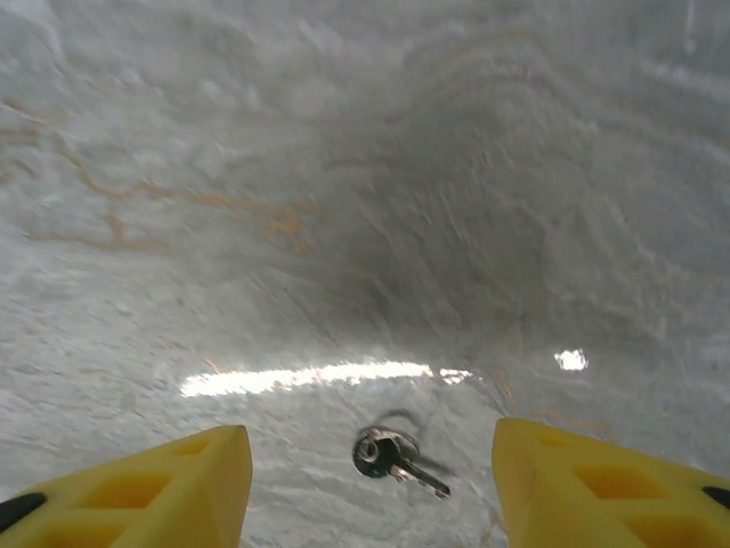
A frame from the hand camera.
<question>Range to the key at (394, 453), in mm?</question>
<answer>The camera is 130 mm from the key at (394, 453).</answer>
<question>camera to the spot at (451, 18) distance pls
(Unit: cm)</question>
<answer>The spot at (451, 18) sits about 10.0 cm away.</answer>
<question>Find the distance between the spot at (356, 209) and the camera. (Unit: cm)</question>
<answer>The depth is 11.4 cm.</answer>
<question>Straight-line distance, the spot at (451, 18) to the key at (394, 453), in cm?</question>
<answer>roughly 11.5 cm</answer>
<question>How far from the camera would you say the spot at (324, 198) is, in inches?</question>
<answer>4.5 in or so.</answer>
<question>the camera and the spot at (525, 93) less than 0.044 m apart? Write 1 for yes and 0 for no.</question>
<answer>0</answer>
